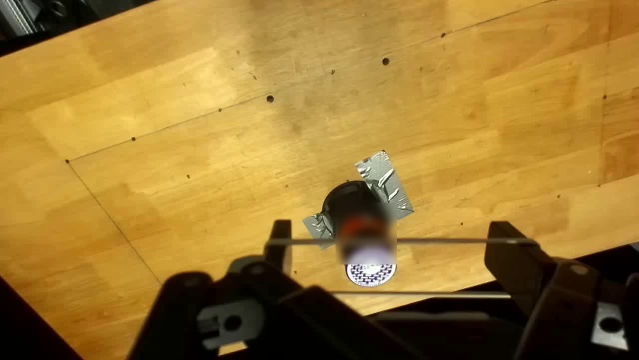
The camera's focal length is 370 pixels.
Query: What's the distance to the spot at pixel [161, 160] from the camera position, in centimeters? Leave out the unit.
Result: 52.9
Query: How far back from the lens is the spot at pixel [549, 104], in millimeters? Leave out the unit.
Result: 520
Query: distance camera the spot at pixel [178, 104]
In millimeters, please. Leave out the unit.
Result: 489
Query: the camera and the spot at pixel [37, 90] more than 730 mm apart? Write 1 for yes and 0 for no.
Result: 0
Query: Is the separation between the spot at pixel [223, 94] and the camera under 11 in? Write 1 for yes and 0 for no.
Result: 0
